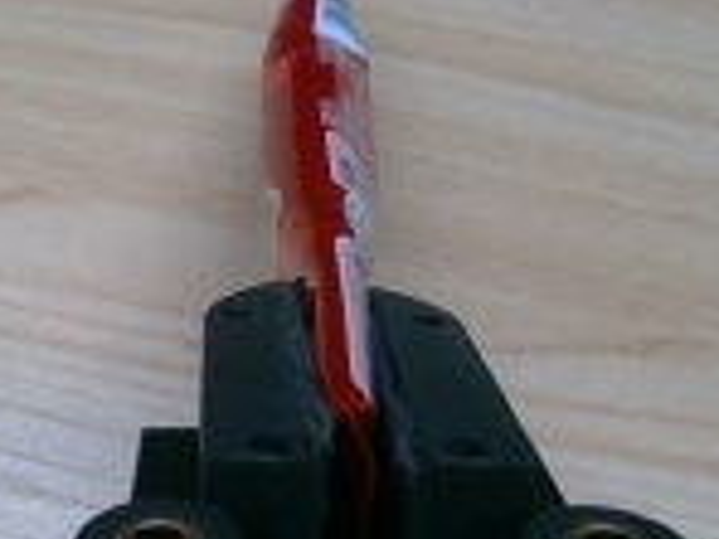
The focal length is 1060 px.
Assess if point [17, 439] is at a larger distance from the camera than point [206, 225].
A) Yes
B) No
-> B)
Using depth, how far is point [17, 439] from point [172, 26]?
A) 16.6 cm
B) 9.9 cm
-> B)
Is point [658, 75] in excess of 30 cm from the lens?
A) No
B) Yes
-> A)
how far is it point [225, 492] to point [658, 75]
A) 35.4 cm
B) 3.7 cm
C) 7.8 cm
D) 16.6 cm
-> D)
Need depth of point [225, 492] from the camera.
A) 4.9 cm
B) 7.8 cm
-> B)
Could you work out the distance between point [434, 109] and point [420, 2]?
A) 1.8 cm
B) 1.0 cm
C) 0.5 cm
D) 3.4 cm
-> D)
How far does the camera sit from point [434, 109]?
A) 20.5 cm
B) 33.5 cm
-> A)
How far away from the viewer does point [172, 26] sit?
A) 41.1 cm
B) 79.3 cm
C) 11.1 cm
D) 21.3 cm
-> D)
